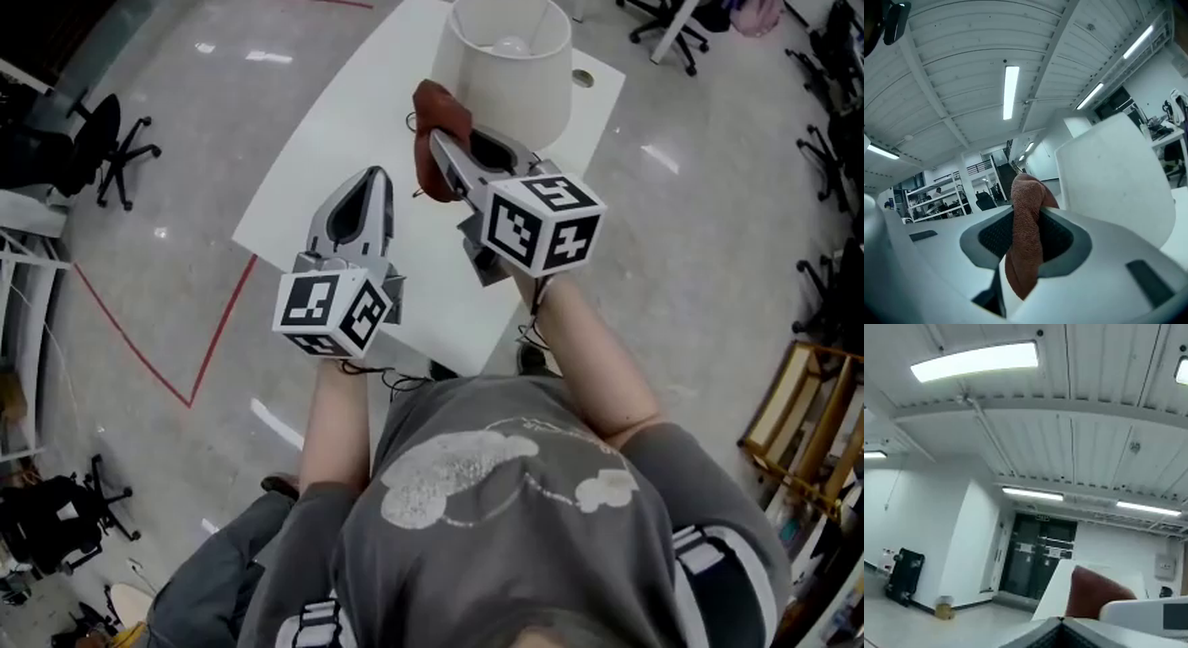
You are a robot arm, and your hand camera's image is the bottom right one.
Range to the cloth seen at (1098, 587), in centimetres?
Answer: Estimated at 14.8 cm.
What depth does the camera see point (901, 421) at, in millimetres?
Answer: Point (901, 421) sits about 2818 mm away.
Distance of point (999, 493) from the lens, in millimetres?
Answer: It's roughly 4490 mm from the lens.
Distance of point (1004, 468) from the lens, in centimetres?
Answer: It's about 391.3 cm away.
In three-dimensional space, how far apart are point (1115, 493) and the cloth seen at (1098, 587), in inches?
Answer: Somewhere around 147.5 in.
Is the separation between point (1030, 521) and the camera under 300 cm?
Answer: no
